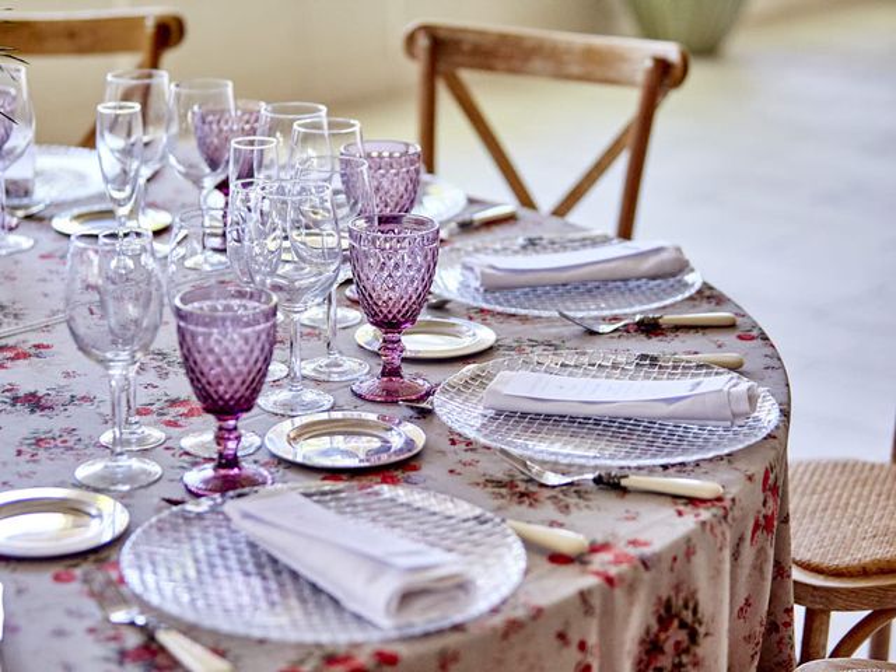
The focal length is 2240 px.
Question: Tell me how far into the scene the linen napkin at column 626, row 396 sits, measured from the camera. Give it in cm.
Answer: 199.5cm

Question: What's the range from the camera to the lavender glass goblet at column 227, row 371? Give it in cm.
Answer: 178.5cm

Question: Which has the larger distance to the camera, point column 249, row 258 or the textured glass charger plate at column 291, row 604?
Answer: point column 249, row 258

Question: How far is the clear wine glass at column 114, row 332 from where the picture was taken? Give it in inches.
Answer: 72.8in

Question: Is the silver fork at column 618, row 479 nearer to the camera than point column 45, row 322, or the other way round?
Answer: the silver fork at column 618, row 479

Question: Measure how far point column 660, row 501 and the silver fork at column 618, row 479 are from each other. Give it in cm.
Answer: 4.2cm

